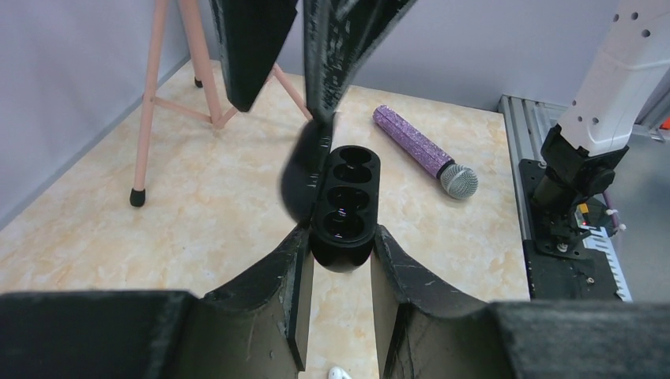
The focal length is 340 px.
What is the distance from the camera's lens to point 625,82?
13.60 inches

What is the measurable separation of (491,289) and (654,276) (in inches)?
9.47

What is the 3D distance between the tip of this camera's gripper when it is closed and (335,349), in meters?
0.284

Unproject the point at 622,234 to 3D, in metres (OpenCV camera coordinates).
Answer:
(0.431, 0.069, 0.515)

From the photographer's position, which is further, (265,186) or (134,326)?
(265,186)

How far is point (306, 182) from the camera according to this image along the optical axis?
0.398 ft

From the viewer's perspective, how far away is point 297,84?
739 millimetres

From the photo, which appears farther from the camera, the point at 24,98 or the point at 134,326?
the point at 24,98

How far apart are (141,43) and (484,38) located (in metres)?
0.686

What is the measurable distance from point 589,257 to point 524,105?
386 mm

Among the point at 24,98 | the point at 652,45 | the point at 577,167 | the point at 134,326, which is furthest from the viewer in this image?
the point at 24,98

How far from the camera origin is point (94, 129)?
60.9 cm

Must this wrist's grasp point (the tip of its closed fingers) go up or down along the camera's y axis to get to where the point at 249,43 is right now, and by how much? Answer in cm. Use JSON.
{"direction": "up", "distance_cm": 8.2}

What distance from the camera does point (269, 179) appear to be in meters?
0.549

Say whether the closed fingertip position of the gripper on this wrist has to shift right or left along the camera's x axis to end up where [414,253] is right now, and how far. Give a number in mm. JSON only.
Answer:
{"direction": "right", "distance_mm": 102}

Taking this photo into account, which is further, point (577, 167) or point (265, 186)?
point (265, 186)

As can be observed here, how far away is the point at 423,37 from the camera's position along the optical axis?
70.1cm

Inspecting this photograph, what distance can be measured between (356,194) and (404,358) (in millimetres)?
76

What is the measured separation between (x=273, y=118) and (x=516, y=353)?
65.7 cm

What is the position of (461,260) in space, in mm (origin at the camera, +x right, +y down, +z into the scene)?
(168, 99, 471)

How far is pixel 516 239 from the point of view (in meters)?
0.500

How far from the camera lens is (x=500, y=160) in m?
0.615

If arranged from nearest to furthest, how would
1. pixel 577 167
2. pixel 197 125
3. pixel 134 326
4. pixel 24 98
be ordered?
pixel 134 326, pixel 577 167, pixel 24 98, pixel 197 125

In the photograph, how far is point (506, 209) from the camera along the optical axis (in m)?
0.538

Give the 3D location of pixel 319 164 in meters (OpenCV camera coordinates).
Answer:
(-0.008, -0.009, 0.129)

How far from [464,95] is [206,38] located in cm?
61.8

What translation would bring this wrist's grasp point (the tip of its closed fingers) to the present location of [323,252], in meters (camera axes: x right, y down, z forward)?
(-0.006, 0.002, -0.031)
